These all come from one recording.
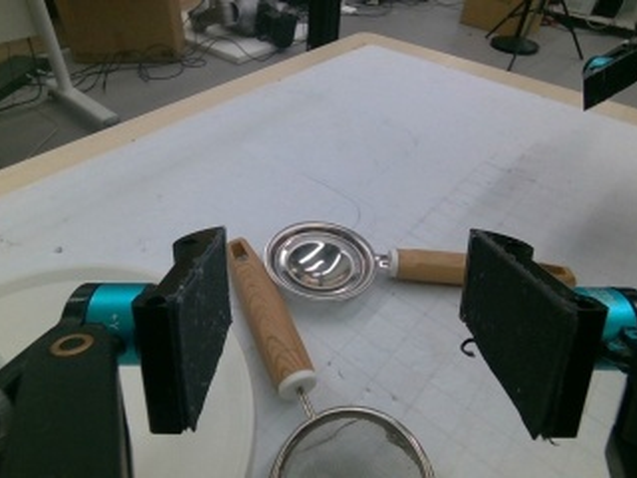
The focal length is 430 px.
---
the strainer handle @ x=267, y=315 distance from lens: 23.4 cm
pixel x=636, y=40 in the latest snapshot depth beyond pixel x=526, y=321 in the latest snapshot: 19.9 cm
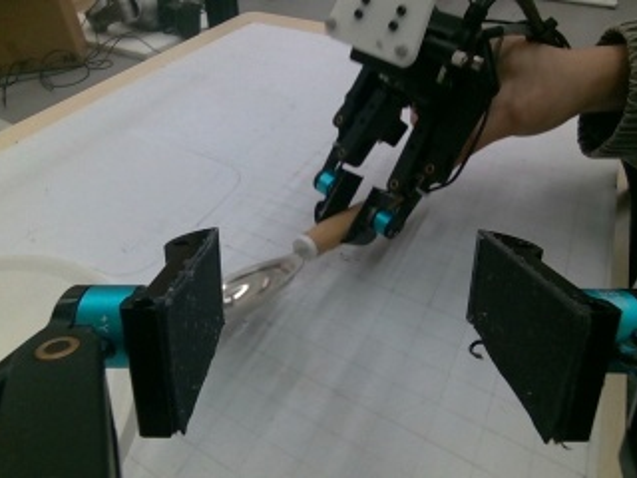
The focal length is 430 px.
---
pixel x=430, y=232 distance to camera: 32.1 cm
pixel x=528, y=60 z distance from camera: 26.4 cm
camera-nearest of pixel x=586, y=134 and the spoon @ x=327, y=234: The spoon @ x=327, y=234
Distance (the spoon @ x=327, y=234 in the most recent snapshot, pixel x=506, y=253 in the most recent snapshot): 17.1 cm
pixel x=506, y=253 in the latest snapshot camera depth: 9.2 cm
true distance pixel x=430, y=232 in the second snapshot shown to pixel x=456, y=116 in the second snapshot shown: 10.1 cm
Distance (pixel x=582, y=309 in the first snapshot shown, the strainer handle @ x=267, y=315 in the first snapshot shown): 18.3 cm
